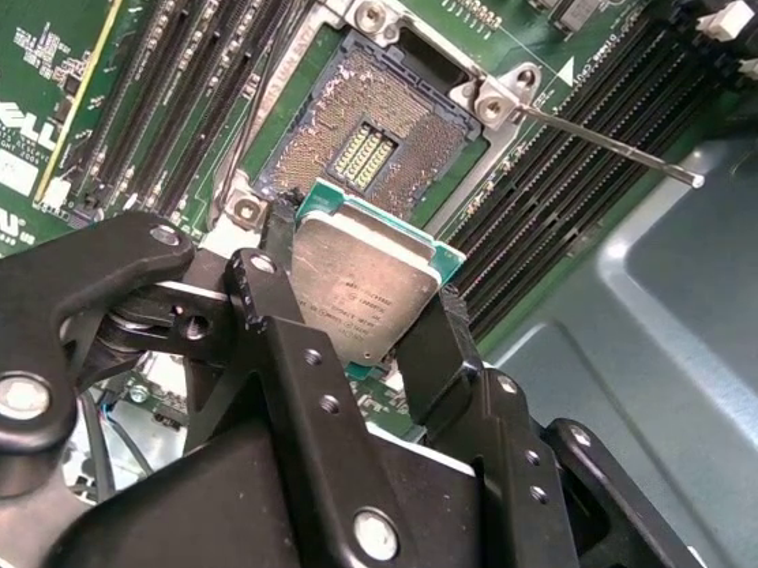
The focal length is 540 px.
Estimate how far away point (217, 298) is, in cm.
10.9
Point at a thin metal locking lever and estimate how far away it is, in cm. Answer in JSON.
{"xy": [608, 145], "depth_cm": 12.6}
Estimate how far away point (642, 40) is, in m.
0.16
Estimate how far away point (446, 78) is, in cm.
16.3
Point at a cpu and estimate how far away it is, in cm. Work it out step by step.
Position in the image: (366, 294)
Edge pixels: (293, 243), (418, 316)
Span in pixels = sqrt((418 - 293)**2 + (316 - 243)**2) = 145 px
Physical span ~ 3.9 cm
Depth = focal length * physical span / span in pixels = 540 * 3.9 / 145 = 14.5 cm
